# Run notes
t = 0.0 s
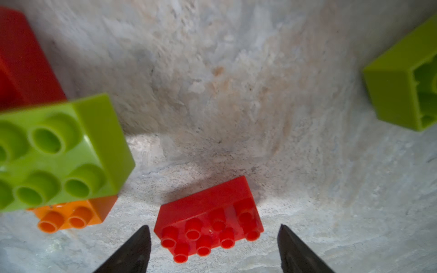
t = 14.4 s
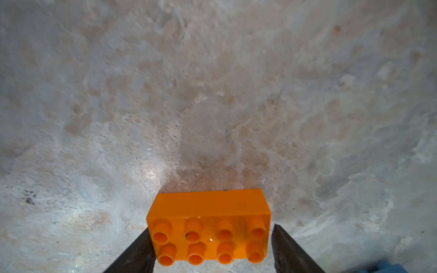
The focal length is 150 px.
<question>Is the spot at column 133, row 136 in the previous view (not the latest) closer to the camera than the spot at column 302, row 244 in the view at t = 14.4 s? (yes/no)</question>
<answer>yes</answer>
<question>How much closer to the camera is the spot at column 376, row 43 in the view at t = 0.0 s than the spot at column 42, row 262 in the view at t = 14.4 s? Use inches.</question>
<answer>1.9 inches</answer>
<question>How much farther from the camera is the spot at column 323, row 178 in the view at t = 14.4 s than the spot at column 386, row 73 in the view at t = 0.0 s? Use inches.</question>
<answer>1.2 inches</answer>
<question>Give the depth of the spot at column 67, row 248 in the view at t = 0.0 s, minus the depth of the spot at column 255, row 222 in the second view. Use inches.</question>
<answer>1.8 inches</answer>
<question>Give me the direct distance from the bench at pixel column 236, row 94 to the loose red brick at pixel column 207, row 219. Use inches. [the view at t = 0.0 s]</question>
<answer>2.7 inches</answer>
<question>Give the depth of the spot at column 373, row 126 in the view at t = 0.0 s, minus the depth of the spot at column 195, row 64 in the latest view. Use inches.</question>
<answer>0.8 inches</answer>
